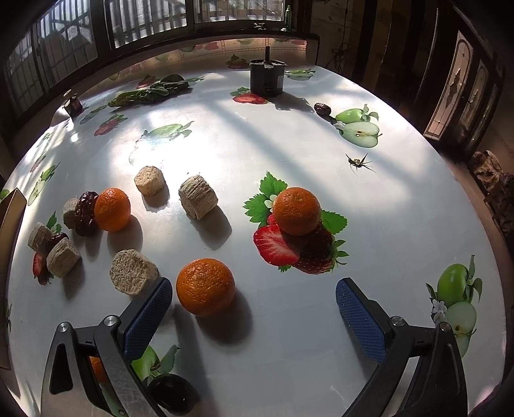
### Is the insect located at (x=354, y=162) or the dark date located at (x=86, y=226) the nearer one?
the dark date

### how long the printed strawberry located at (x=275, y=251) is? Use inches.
about 1.3 in

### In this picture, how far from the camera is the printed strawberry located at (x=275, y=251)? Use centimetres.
about 13.2 cm

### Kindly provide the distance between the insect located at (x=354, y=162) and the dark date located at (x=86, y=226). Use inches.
about 10.5 in

